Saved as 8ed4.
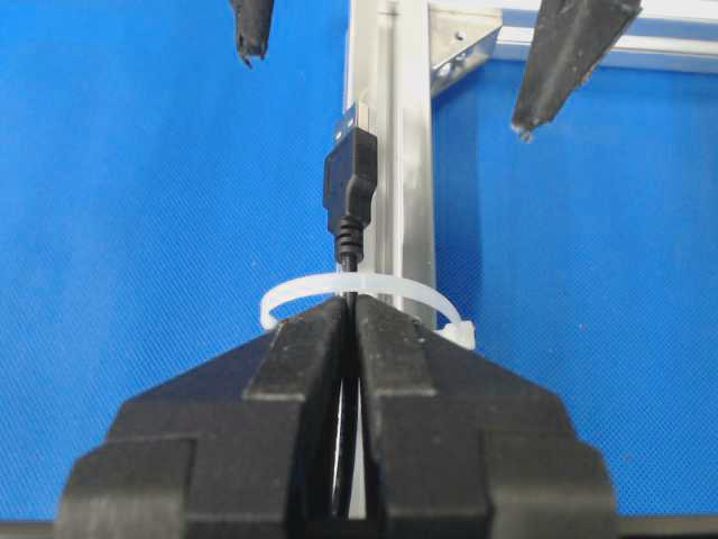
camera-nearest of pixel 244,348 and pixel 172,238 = pixel 244,348
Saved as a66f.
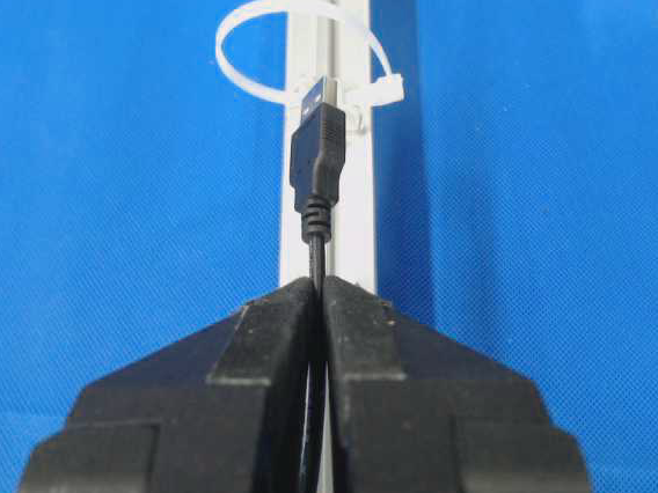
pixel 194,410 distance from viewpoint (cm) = 8.8
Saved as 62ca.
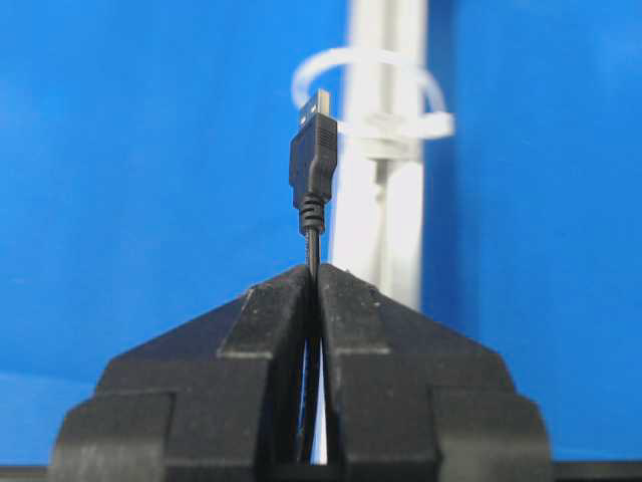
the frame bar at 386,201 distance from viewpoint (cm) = 24.4
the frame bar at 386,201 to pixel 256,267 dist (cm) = 5.7
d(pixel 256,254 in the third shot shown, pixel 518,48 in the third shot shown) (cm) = 16.4
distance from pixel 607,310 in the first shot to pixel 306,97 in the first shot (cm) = 13.8
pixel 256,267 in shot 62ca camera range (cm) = 25.7
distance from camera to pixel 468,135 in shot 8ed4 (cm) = 28.2
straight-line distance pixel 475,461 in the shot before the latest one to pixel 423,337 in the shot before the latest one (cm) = 3.7
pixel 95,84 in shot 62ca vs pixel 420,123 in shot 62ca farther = pixel 95,84 in shot 62ca
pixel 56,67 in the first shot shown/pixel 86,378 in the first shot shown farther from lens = pixel 56,67 in the first shot shown
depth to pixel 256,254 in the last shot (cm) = 25.9
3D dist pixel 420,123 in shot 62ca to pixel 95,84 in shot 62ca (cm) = 14.8
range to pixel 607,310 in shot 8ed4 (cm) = 25.1
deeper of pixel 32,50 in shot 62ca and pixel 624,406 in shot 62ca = pixel 32,50 in shot 62ca
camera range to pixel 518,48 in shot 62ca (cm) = 31.2
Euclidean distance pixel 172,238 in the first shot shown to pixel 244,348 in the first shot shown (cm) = 14.4
